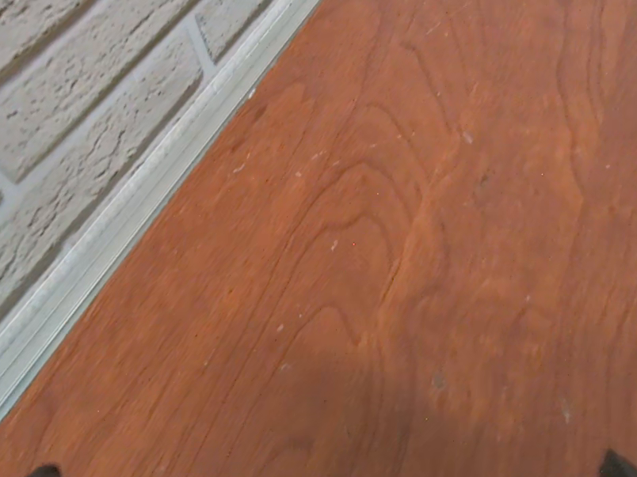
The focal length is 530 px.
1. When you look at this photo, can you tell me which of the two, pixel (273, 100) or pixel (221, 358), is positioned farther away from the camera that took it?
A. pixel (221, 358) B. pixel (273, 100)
B
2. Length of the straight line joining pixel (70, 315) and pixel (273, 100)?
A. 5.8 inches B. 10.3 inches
A
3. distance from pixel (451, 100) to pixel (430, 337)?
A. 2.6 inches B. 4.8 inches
B
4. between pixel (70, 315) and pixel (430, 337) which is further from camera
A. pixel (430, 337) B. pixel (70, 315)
B
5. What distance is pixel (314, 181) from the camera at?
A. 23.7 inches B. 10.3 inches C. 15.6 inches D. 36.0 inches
B
